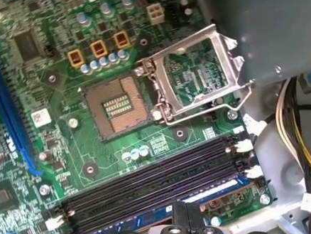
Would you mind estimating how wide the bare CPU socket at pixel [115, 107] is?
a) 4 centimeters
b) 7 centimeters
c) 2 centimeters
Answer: a
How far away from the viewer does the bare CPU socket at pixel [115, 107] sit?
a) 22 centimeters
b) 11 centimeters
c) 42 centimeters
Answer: a
